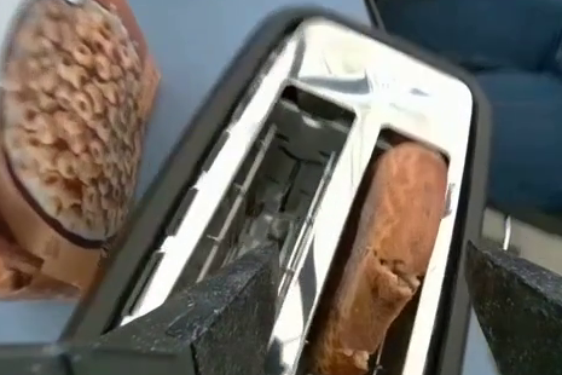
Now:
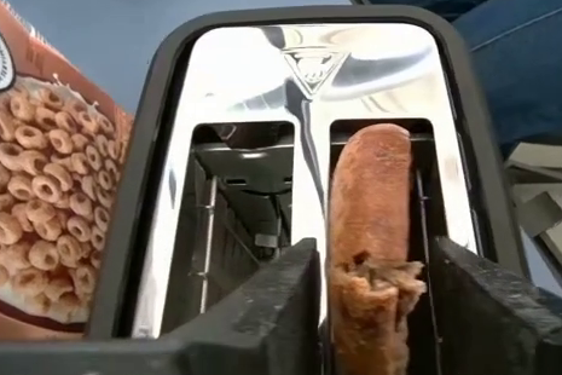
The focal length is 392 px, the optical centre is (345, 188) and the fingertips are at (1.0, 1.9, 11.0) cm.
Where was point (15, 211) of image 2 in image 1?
[56, 116]
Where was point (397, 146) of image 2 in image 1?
[439, 178]
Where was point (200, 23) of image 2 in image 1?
[314, 10]
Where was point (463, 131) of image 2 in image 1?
[467, 172]
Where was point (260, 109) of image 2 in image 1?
[336, 91]
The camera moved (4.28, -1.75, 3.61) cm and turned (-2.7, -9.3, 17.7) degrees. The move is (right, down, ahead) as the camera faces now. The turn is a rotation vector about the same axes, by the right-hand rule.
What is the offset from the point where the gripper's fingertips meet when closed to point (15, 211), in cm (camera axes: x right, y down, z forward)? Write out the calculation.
Match in image 1: (56, 116)
Lens distortion: small
Without the rotation = (56, 116) rotated by (2.7, 9.3, -17.7) degrees = (133, 179)
Disparity in x = 133 - 15 = 118 px
Pixels from centre = 133 - 345 = -212 px
Depth = (focal length * move right - pixels from centre * move ahead) / disparity = (392 * 4.28 - (-212) * 3.61) / 118 = (1677.76 - (-765.32)) / 118 = 2443.08 / 118 = 20.7 cm
Right of the camera ~ -17.7 cm
Down from the camera ~ 1.2 cm
From the fingertips = (right, down, depth) - fingertips = (-17.7, 1.2, 20.7) - (1.0, 1.9, 11.0) = (-18.7, -0.7, 9.7) cm
Is that point where the fingertips would close? no
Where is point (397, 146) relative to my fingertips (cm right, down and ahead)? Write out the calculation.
Match in image 1: (439, 178)
Lens distortion: small
Without the rotation = (439, 178) rotated by (2.7, 9.3, -17.7) degrees = (498, 119)
Disparity in x = 498 - 397 = 101 px
Pixels from centre = 498 - 345 = 153 px
Depth = (focal length * move right - pixels from centre * move ahead) / disparity = (392 * 4.28 - 153 * 3.61) / 101 = (1677.76 - 552.33) / 101 = 1125.43 / 101 = 11.1 cm
Right of the camera = (x - centre x) * depth / focal length = (397 - 345) * 11.1 / 392 = 1.5 cm
Down from the camera = (y - centre y) * depth / focal length = (146 - 188) * 11.1 / 392 = -1.2 cm
From the fingertips = (right, down, depth) - fingertips = (1.5, -1.2, 11.1) - (1.0, 1.9, 11.0) = (0.5, -3.1, 0.1) cm
Is that point where the fingertips would close? no
